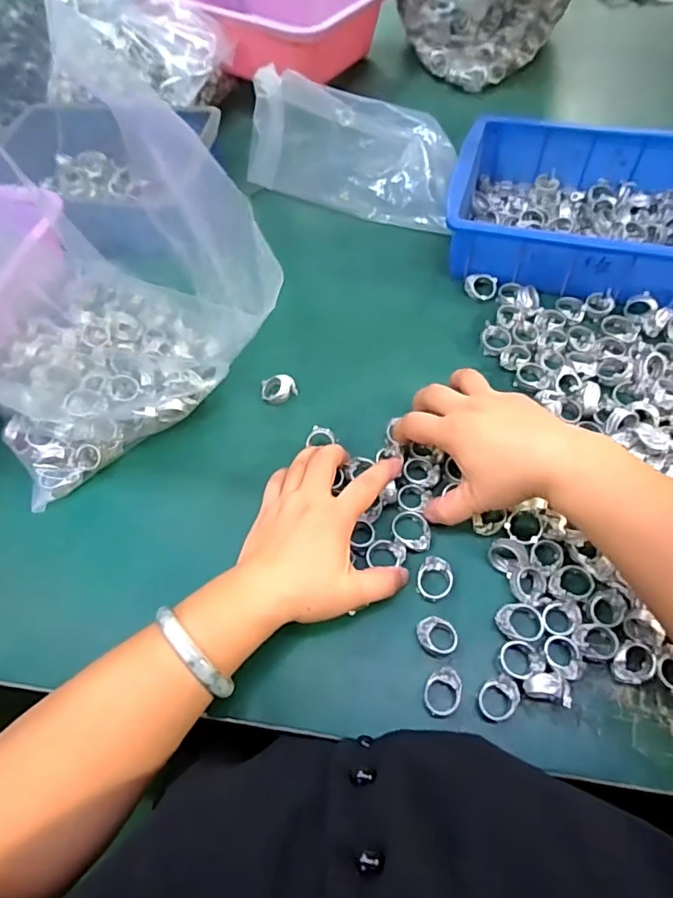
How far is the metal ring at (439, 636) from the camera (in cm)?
36.0
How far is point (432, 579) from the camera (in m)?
0.374
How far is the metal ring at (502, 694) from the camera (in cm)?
34.1
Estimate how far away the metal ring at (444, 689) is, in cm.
34.3
